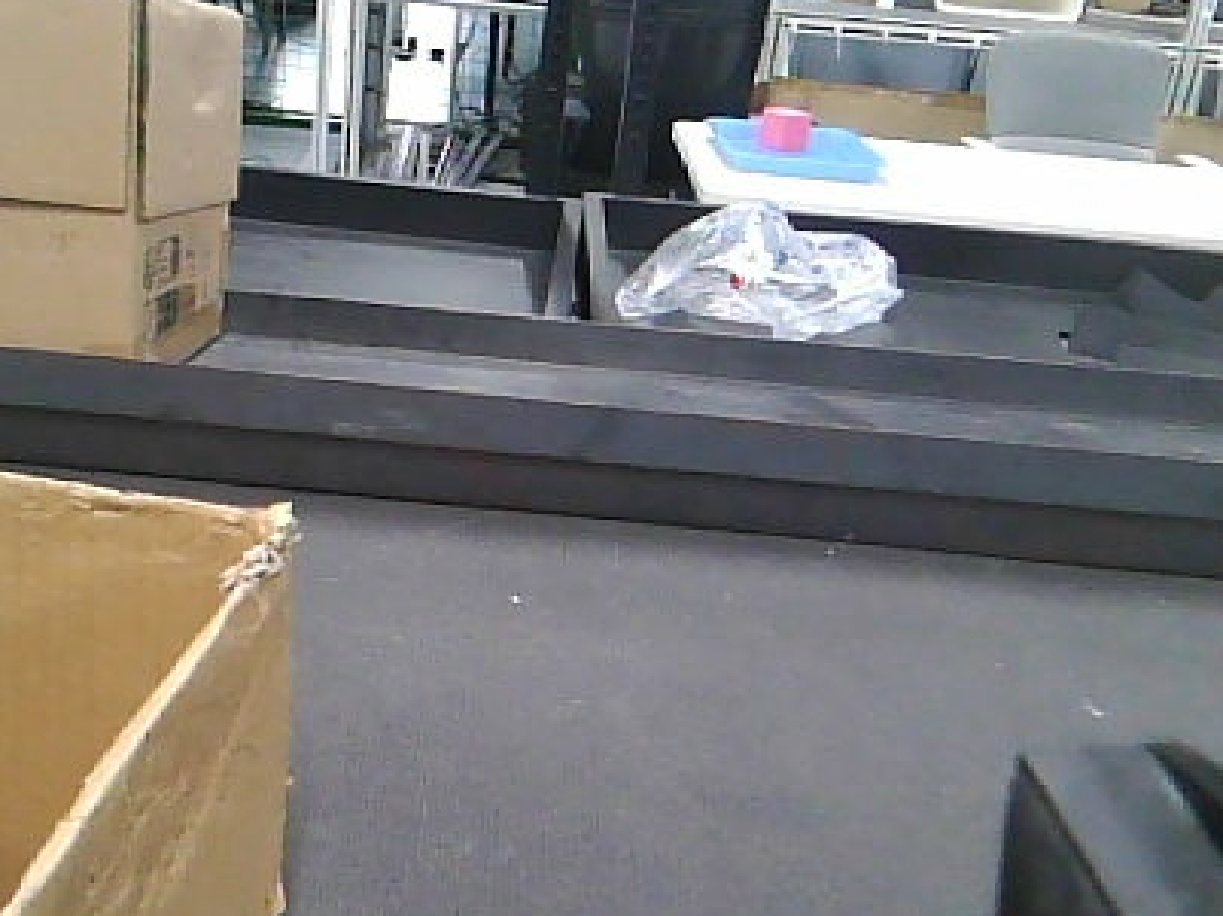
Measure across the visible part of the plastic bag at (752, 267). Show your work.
Physical span ≈ 27.9 cm
Edge pixels: (645, 256), (899, 284)
Apparent span = √((899 − 645)² + (284 − 256)²) = 256 px
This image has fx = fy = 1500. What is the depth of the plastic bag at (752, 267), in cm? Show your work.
Depth = focal length × physical span / apparent span = 1500 × 27.9 / 256 = 163.5 cm
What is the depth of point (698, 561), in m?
0.900
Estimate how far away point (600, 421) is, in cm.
91.2
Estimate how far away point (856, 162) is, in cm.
231.1
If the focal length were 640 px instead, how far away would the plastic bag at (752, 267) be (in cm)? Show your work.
Depth = focal length × physical span / apparent span = 640 × 27.9 / 256 = 69.8 cm
